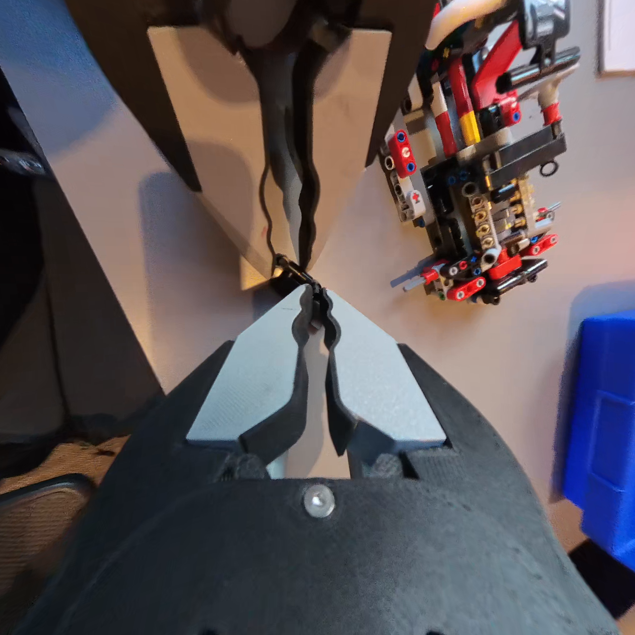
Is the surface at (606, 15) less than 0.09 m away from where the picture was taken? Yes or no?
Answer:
no
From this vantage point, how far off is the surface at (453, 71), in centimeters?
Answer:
The surface at (453, 71) sits about 14.1 cm away.
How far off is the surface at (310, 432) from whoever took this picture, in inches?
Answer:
Roughly 7.1 in from the viewpoint.
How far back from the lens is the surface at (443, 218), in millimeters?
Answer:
Roughly 171 mm.
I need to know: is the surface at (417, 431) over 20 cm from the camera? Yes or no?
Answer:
no
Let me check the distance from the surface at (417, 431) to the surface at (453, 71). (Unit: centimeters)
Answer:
18.2 cm
